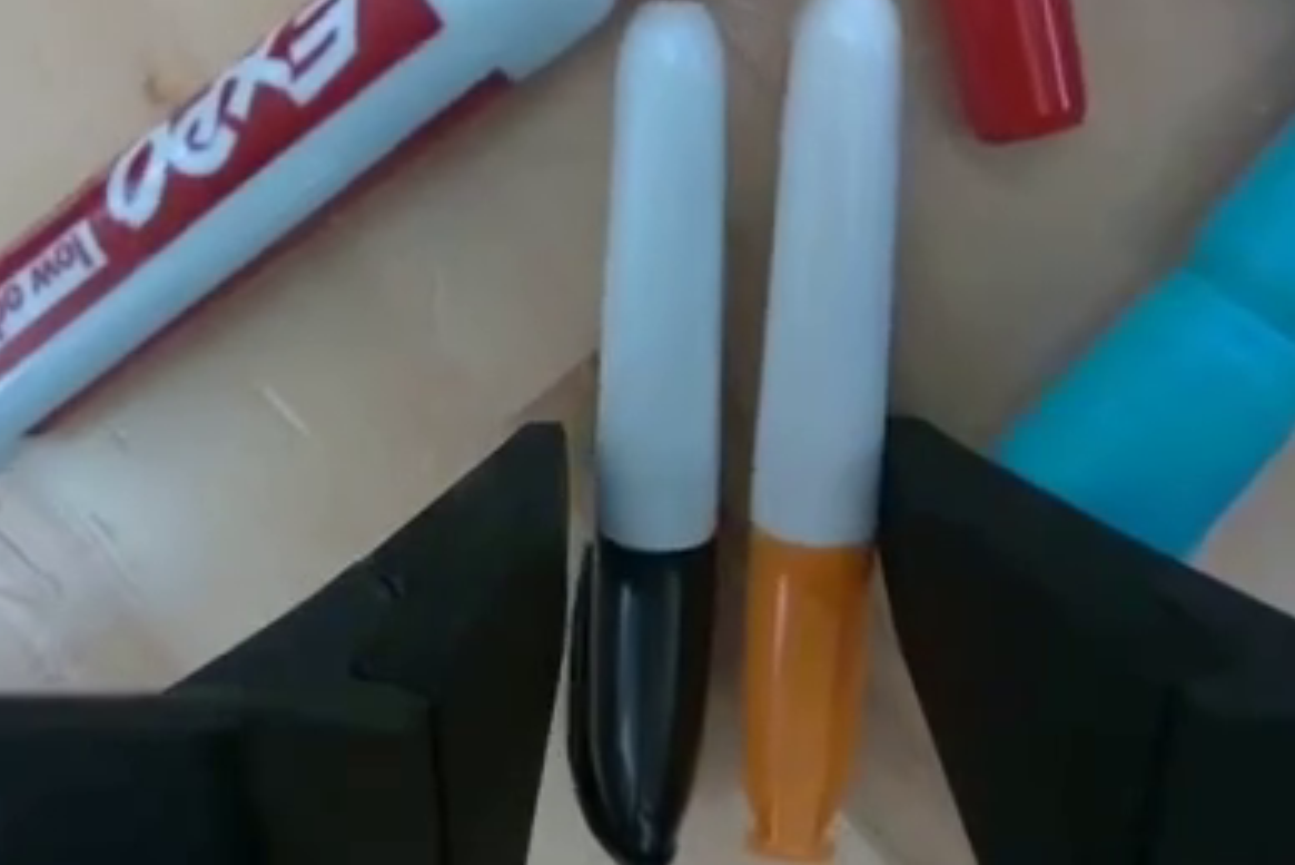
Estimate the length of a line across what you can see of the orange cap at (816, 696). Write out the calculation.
True size ~ 1.1 cm
Opposite edges: (747, 693), (860, 698)
Size in the image = sqrt((860 - 747)**2 + (698 - 693)**2) = 113 px
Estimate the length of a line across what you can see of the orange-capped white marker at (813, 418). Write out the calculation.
True size ~ 1.1 cm
Opposite edges: (758, 414), (881, 424)
Size in the image = sqrt((881 - 758)**2 + (424 - 414)**2) = 123 px
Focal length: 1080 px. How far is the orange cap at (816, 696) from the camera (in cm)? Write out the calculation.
Distance from the camera = focal length * true size / size in the image = 1080 * 1.1 / 113 = 10.5 cm
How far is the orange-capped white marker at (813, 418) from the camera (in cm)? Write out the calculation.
Distance from the camera = focal length * true size / size in the image = 1080 * 1.1 / 123 = 9.7 cm
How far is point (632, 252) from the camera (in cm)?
9.8
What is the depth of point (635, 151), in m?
0.096
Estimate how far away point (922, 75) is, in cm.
9.8
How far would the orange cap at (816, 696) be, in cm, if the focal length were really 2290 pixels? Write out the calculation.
Distance from the camera = focal length * true size / size in the image = 2290 * 1.1 / 113 = 22.3 cm
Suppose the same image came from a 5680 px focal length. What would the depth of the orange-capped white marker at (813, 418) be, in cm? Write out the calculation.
Distance from the camera = focal length * true size / size in the image = 5680 * 1.1 / 123 = 50.8 cm
